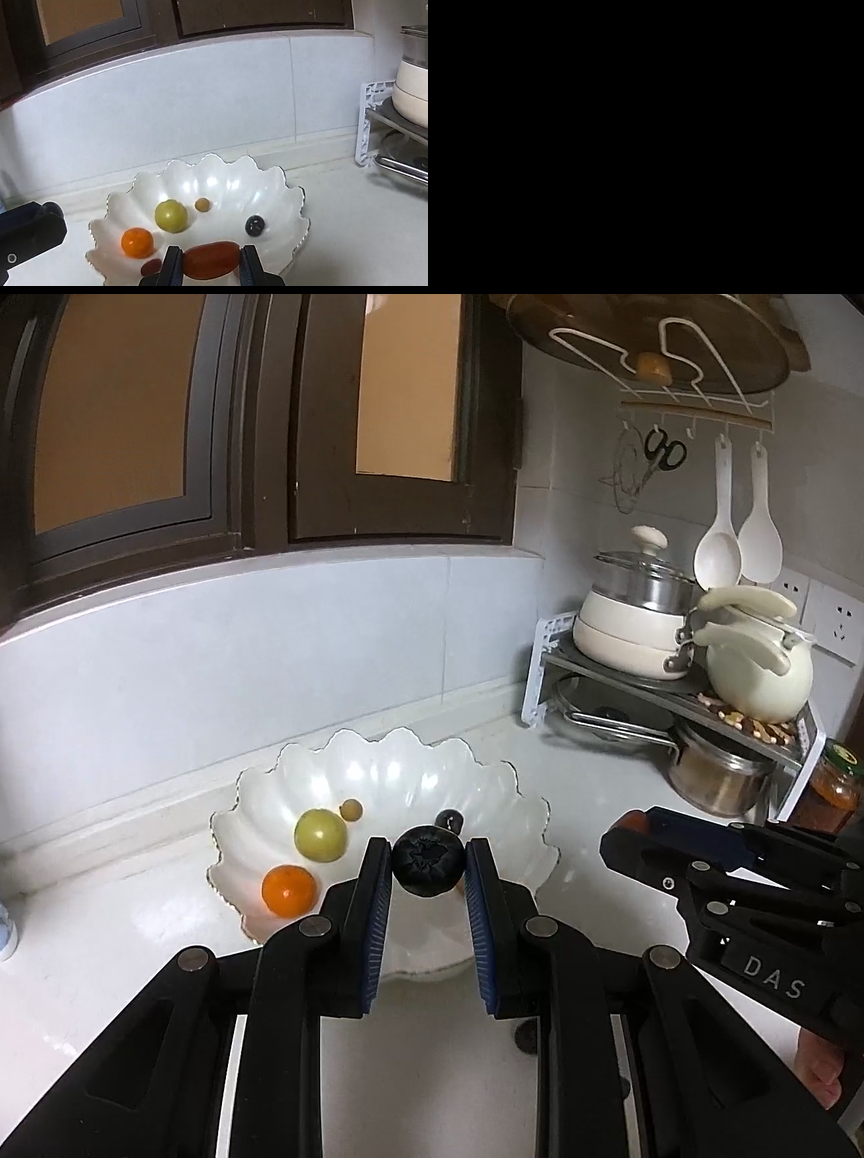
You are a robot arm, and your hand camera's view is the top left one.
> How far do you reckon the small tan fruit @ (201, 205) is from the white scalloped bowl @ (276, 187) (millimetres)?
120
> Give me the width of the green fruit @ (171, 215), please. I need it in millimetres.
49
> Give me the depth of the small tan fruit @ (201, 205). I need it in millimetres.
412
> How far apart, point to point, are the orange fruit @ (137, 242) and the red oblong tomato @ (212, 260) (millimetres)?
245
